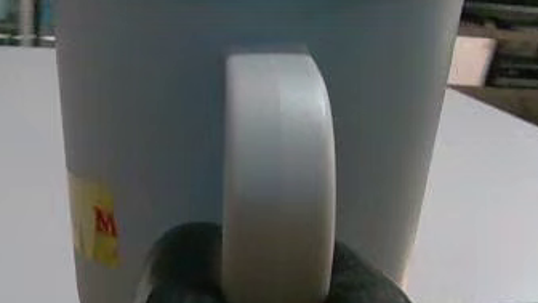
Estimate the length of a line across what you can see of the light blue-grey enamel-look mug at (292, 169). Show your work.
Real size ≈ 7.3 cm
Edges: (66, 163), (426, 173)
Size in the image = √((426 − 66)² + (173 − 163)²) = 360 px
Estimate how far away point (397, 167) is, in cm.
12.1
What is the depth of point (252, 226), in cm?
7.3
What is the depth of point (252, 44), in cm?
9.5
